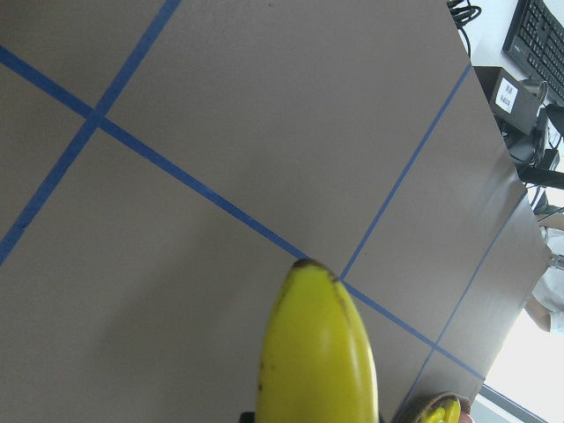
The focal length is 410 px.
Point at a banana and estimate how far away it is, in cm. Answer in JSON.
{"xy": [315, 374], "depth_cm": 12.2}
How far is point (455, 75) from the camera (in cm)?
62.2
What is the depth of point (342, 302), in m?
0.132
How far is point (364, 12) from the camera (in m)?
0.475
